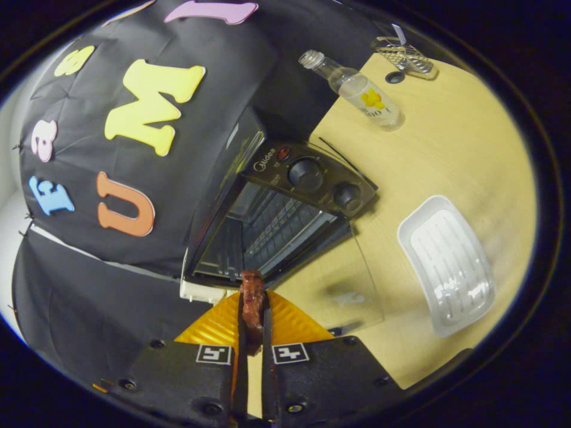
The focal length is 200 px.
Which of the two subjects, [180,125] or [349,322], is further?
[180,125]

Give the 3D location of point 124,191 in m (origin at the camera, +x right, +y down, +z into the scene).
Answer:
(-0.623, -0.112, 0.543)

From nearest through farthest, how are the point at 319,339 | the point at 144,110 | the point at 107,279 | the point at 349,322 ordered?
the point at 319,339, the point at 349,322, the point at 144,110, the point at 107,279

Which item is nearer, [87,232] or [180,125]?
[180,125]

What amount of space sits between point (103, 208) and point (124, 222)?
5.23 inches

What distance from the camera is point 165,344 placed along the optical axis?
0.051m

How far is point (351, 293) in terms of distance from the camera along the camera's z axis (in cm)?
25.8

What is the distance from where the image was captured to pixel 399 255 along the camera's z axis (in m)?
0.219

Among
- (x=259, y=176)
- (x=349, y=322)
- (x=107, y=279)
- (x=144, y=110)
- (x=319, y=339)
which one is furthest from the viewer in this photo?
(x=107, y=279)

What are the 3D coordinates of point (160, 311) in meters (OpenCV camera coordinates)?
(-0.554, 0.522, 0.630)

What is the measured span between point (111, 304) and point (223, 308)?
0.984 meters

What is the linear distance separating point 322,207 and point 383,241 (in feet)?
0.359

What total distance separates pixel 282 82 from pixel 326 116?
0.577ft

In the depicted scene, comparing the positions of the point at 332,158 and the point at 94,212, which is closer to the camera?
the point at 332,158

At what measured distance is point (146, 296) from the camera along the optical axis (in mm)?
626

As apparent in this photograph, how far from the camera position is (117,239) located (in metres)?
0.662

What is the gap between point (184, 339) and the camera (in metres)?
0.063

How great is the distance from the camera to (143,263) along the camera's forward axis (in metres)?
0.792

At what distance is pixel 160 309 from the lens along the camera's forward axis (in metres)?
0.634

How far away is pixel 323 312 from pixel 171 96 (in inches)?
28.86

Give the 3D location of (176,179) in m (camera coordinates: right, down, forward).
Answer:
(-0.379, -0.143, 0.584)

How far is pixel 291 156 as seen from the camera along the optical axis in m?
0.189

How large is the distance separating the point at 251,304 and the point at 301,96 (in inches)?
23.71
